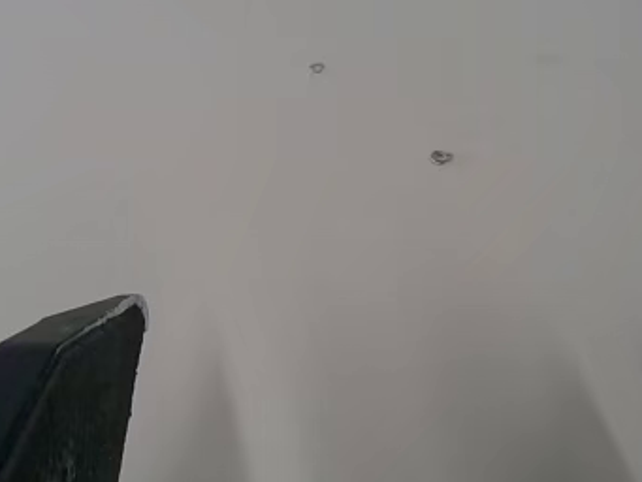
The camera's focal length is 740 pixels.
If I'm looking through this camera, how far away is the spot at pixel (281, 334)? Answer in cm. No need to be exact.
I'd say 14 cm.

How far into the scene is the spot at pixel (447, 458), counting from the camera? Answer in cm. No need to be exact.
Depth: 12 cm.

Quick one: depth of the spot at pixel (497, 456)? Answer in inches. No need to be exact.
It's 5 in away.

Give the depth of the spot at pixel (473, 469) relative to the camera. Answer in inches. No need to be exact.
Its depth is about 5 in.

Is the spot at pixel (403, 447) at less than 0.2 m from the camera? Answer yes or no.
Yes.

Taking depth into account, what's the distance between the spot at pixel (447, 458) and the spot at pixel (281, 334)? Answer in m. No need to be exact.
I get 0.04 m.

